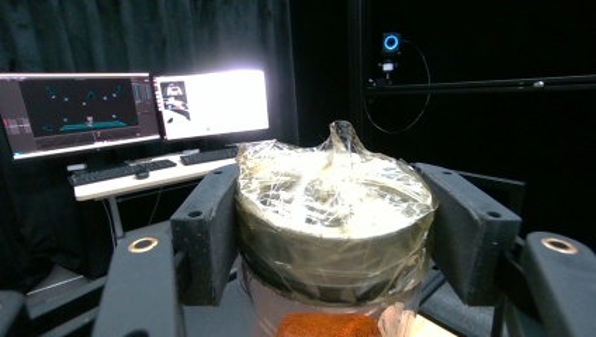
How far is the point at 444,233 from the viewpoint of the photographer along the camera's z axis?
85 mm

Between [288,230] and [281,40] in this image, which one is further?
[281,40]

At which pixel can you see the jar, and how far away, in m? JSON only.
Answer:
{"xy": [335, 225], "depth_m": 0.074}

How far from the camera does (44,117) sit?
1391 mm

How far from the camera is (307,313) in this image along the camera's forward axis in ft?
0.257

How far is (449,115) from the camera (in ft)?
3.640

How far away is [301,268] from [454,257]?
4.1 centimetres

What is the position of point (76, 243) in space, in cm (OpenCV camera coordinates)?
(-125.1, 42.2, 171.1)

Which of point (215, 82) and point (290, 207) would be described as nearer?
point (290, 207)

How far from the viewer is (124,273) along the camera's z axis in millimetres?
60

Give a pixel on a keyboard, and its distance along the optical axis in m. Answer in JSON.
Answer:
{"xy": [122, 170], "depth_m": 1.425}

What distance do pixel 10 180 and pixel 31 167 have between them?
10.4 centimetres

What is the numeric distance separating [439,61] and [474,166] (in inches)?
16.34

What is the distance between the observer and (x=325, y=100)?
1.454 meters

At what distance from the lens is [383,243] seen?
0.238ft

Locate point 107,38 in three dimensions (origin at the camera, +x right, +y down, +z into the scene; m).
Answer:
(-1.185, -0.813, 1.885)

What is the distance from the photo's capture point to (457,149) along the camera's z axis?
1106mm

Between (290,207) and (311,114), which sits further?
(311,114)

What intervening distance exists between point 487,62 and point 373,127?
481 mm
